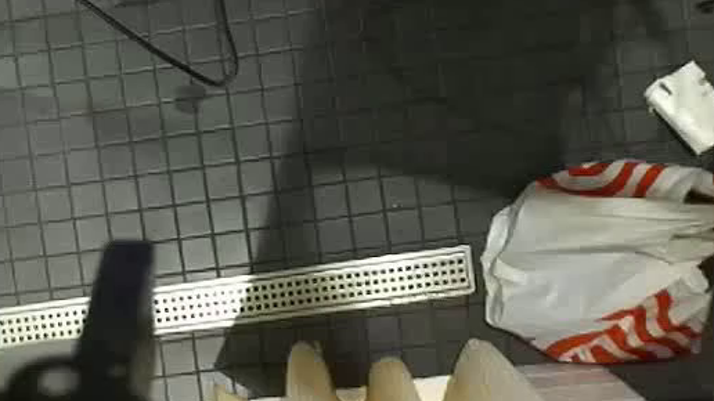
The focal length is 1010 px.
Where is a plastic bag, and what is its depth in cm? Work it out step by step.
Pixel: (601, 241)
Endpoints: (637, 161), (637, 360)
Size in pixels = 360 - 161 = 199 px
Physical size: about 29.1 cm
Distance = focal length * physical size / size in pixels = 1010 * 29.1 / 199 = 147.7 cm
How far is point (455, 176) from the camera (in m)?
1.585
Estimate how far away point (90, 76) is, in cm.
161.6
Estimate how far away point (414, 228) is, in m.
1.595
